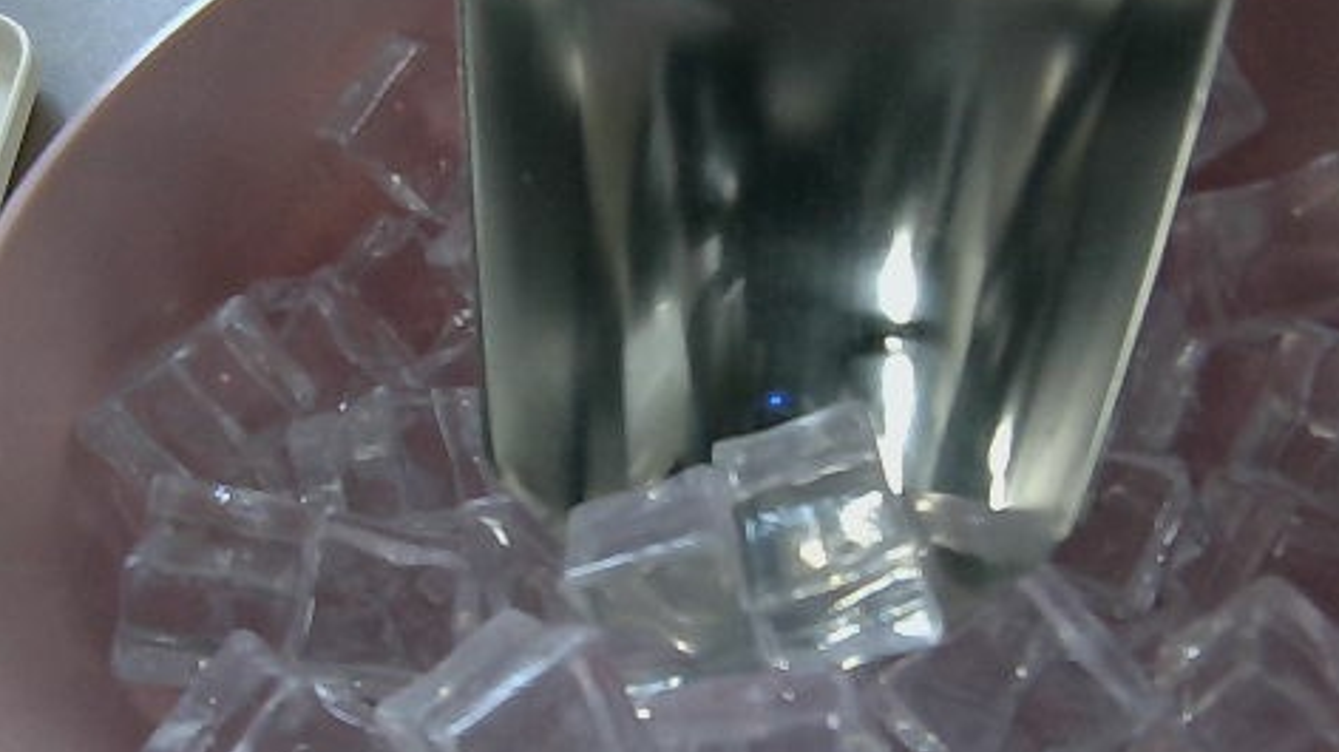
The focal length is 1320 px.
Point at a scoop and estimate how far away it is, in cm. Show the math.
Pixel: (841, 120)
Edges: (469, 146), (1192, 146)
Apparent size = 1192 - 469 = 723 px
Real size ≈ 9.0 cm
Depth = focal length * real size / apparent size = 1320 * 9.0 / 723 = 16.4 cm
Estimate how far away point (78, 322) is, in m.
0.204
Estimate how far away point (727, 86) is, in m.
0.164
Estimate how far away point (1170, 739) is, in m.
0.147
